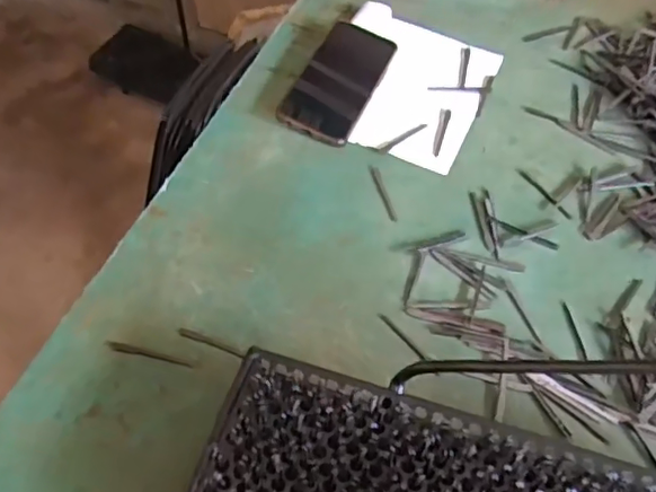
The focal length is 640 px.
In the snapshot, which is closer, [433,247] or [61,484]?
[61,484]

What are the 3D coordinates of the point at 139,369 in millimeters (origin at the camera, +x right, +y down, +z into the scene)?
(-143, 93, 486)

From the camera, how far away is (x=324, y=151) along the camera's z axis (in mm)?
625

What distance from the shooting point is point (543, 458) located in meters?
0.381

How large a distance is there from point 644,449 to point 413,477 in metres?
0.202

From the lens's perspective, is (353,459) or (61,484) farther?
(61,484)

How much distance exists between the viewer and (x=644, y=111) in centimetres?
66.6

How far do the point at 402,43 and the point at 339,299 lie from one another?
0.336 meters

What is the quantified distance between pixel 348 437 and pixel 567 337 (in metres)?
0.230

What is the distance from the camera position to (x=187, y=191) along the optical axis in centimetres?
58.5

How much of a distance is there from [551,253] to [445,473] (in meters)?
0.262

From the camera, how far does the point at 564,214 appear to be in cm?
59.9

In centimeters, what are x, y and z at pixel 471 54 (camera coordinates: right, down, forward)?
(16.3, -21.6, 72.6)

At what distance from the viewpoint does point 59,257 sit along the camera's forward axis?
1248mm

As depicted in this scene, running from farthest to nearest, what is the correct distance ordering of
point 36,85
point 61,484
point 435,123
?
1. point 36,85
2. point 435,123
3. point 61,484

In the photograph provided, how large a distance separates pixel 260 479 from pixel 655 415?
30.9 cm

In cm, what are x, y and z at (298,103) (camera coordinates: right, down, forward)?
(-3.0, -14.5, 65.2)

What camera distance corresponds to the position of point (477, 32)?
2.476 feet

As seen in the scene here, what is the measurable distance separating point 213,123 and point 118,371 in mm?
267

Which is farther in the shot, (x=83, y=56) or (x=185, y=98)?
(x=83, y=56)

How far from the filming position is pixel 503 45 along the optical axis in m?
0.743

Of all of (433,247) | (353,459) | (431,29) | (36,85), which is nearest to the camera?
(353,459)

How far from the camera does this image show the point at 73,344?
495 millimetres
